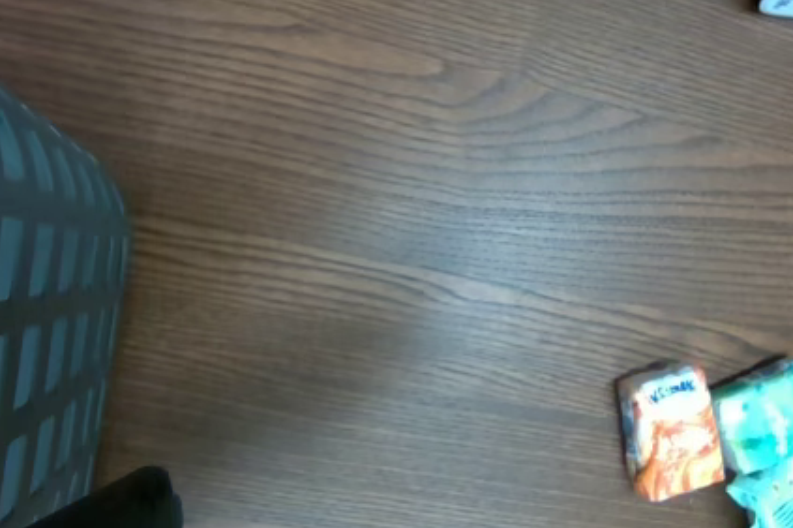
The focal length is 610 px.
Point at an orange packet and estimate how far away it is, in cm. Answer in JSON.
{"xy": [668, 422], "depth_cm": 36.2}
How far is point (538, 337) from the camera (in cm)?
37.6
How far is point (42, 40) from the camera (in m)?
0.32
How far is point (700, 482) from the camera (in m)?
0.37
